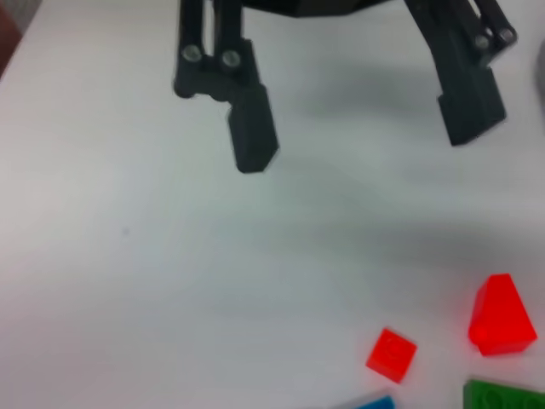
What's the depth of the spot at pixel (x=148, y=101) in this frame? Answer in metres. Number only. 0.306
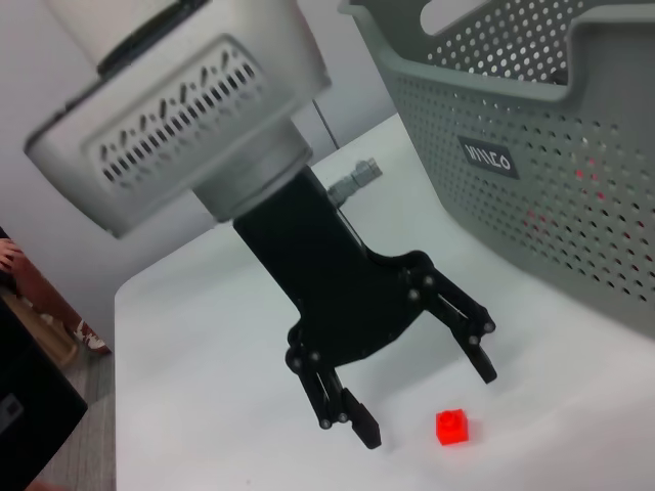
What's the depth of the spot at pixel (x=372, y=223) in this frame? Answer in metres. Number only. 0.583
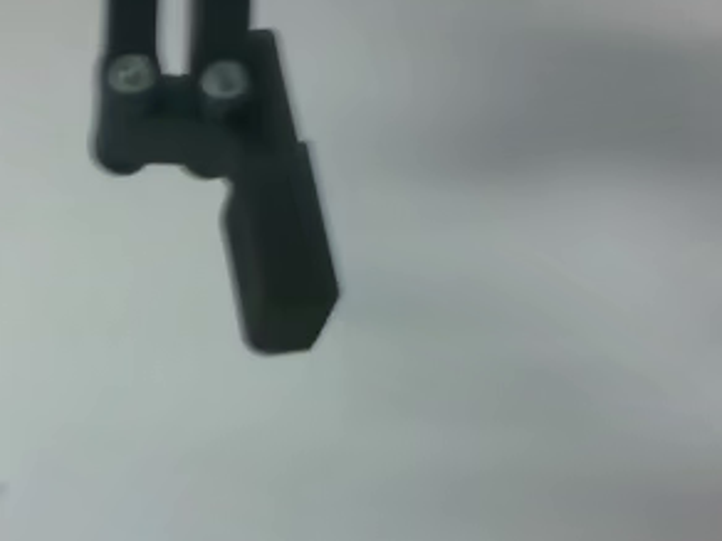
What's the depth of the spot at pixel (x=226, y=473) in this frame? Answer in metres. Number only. 0.280
